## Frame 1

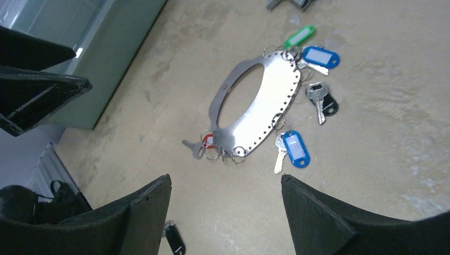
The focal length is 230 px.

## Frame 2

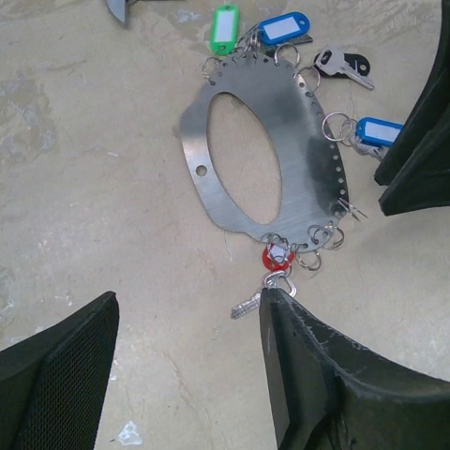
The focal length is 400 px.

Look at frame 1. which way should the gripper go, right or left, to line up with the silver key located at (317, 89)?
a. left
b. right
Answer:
b
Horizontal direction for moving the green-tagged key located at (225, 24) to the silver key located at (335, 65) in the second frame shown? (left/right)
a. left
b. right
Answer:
b
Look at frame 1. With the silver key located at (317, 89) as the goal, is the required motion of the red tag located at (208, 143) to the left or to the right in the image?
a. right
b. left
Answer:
a
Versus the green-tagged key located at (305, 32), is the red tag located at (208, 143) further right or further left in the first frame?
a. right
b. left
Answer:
b
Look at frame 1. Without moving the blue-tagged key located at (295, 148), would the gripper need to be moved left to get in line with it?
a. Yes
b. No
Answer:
b
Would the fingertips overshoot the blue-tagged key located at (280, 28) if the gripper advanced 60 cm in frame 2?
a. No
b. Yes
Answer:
b
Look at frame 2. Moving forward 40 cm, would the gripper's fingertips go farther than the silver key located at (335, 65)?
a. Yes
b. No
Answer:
a
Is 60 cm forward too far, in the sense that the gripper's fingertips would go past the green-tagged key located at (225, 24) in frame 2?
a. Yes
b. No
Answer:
a
